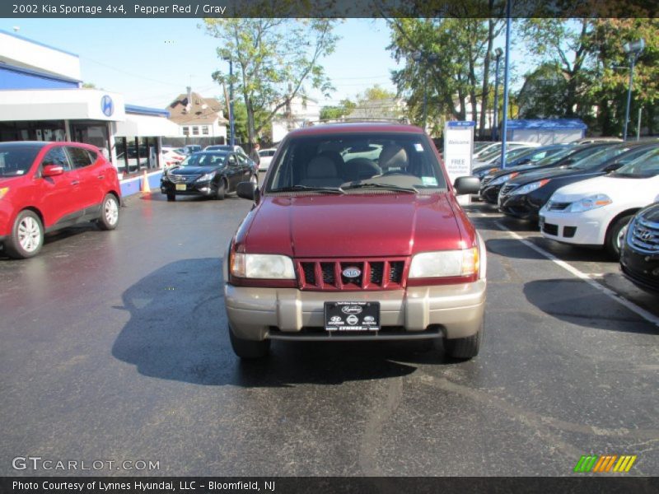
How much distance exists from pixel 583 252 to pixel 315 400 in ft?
19.7

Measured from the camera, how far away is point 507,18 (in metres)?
17.1

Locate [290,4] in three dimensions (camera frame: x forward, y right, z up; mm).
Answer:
(39156, -2826, 17522)

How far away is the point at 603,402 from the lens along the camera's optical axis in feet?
11.2

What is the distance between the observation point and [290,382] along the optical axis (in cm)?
378

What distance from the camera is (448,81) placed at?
1444 inches

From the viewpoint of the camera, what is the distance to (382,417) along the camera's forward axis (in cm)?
327

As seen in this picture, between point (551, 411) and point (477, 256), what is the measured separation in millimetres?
1046

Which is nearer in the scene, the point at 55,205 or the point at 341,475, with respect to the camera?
the point at 341,475

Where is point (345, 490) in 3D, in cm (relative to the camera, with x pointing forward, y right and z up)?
(260, 8, -117)

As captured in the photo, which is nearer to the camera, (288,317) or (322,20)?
(288,317)

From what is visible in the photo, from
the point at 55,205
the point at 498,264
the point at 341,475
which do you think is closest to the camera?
the point at 341,475

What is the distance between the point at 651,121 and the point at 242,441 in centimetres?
4350

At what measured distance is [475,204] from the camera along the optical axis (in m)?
14.6

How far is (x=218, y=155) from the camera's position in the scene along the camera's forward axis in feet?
59.4

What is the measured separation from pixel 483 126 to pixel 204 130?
5060 cm

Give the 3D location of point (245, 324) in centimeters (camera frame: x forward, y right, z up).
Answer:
(349, -54, -50)

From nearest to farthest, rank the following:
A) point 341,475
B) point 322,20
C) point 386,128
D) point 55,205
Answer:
point 341,475 → point 386,128 → point 55,205 → point 322,20

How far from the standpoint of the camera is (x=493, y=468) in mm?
2742

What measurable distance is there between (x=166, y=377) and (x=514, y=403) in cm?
238

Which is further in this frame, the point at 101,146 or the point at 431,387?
the point at 101,146

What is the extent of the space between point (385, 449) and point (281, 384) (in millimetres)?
1055

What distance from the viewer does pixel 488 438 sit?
3.02 metres
